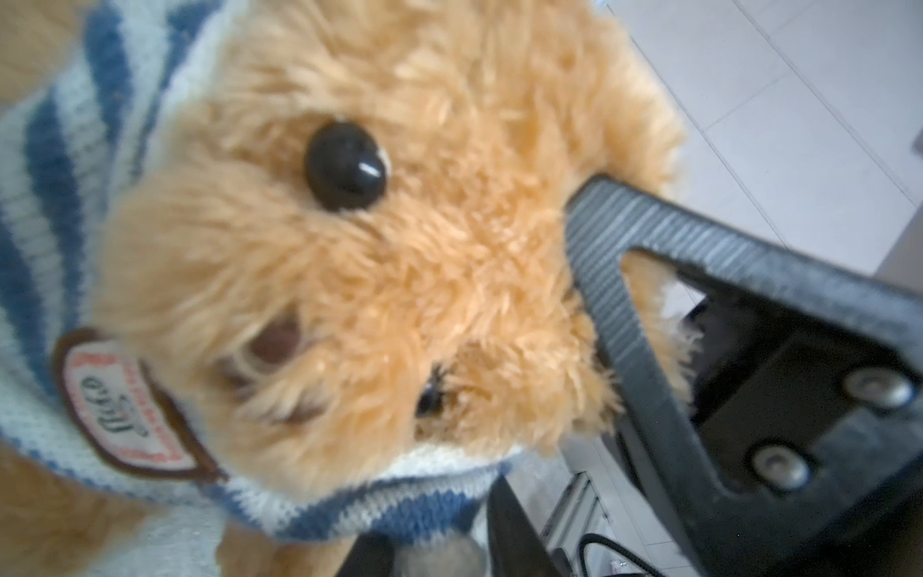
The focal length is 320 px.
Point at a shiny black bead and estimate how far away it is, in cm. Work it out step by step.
Location: (344, 159)
Endpoints: (305, 169), (384, 162)
Size in pixels = √((384 - 305)² + (169 - 162)²) = 79 px
Real size ≈ 1.2 cm
Distance = focal length × real size / size in pixels = 320 × 1.2 / 79 = 4.9 cm
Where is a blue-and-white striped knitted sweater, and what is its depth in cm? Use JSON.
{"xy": [81, 135], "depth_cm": 5.8}
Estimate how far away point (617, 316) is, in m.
0.06
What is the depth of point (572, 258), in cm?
6.2
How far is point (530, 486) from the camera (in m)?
0.47
